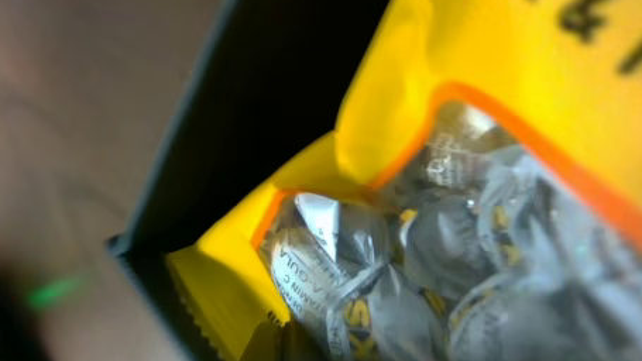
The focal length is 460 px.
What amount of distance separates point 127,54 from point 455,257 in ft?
0.60

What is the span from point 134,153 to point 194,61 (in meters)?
0.06

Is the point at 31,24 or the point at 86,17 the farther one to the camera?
the point at 31,24

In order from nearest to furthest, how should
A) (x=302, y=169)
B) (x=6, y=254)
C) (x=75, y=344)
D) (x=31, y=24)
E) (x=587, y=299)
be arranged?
(x=587, y=299)
(x=302, y=169)
(x=31, y=24)
(x=75, y=344)
(x=6, y=254)

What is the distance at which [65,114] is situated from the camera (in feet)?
0.81

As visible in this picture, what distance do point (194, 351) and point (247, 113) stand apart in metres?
0.05

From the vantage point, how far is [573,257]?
0.223 feet

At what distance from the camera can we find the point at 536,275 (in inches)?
2.76

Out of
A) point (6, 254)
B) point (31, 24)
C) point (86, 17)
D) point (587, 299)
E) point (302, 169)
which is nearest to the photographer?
point (587, 299)

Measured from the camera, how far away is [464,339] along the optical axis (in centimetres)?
7.4

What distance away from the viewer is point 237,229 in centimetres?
9.5

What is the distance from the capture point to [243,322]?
0.308ft

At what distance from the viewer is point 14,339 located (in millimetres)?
337

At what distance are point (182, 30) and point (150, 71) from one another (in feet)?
0.09

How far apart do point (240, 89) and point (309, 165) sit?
0.064 ft

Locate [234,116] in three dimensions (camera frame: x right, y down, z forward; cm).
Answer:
(-1.7, -1.3, 9.0)

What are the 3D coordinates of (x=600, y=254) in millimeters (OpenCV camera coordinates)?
(38, 10, 66)

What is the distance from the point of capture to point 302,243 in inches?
3.40

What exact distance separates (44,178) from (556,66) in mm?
294

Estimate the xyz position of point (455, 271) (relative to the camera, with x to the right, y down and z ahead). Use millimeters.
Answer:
(21, 15, 76)

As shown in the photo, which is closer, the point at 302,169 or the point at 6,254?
the point at 302,169

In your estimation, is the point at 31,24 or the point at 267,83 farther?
the point at 31,24

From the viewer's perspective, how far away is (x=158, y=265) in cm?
10.0
